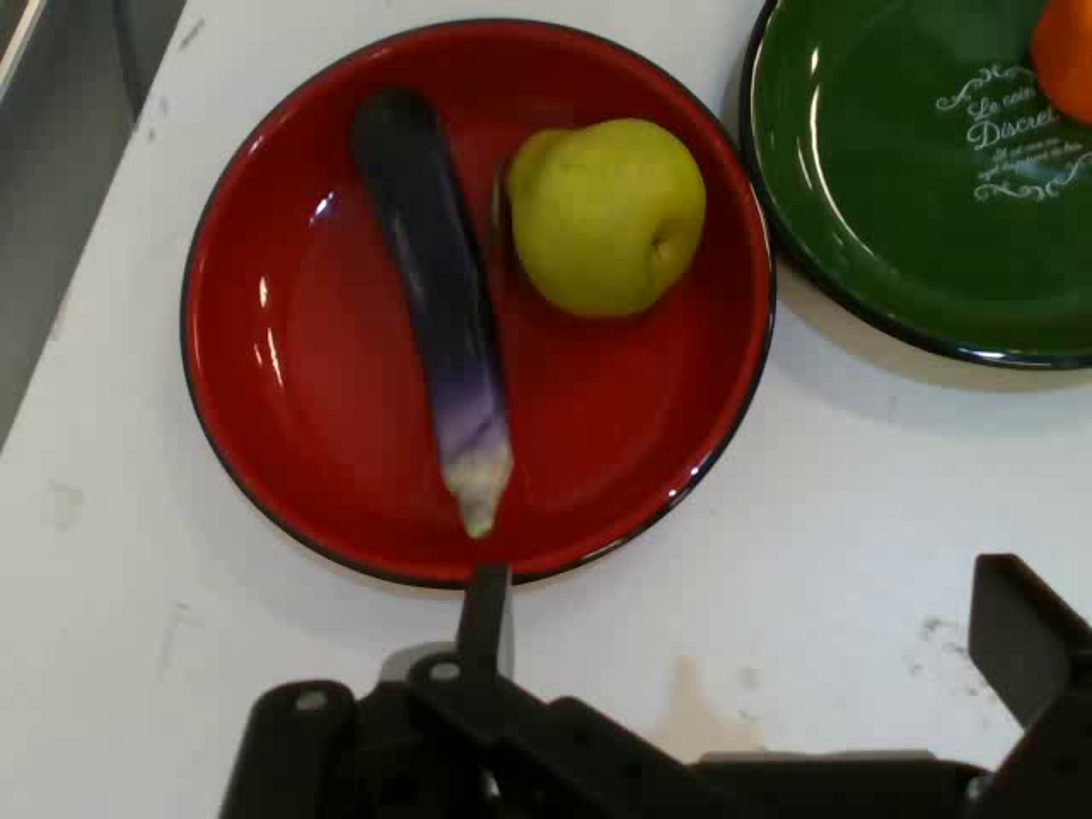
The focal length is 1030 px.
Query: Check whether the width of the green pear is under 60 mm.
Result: Nope.
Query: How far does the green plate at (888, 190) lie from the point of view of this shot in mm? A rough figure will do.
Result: 434
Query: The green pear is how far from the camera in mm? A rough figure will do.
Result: 378
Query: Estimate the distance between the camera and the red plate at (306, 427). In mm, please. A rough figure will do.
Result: 443
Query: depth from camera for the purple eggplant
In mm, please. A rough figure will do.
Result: 414
